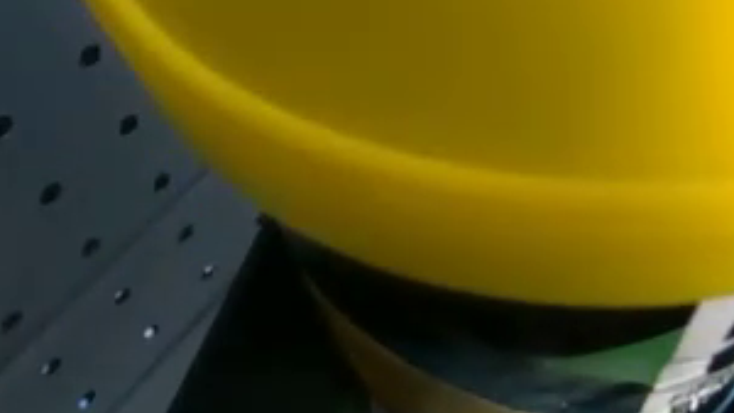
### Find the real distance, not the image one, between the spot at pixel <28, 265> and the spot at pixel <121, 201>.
2.9 cm.

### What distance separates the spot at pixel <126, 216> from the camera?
23.1 cm.

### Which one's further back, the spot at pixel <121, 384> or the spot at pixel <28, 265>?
The spot at pixel <121, 384>.

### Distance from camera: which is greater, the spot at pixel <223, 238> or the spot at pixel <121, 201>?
The spot at pixel <223, 238>.

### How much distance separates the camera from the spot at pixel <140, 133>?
22.2 cm.

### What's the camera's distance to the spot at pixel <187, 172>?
24.3 cm.

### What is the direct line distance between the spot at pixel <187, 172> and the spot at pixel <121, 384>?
6.7 cm.

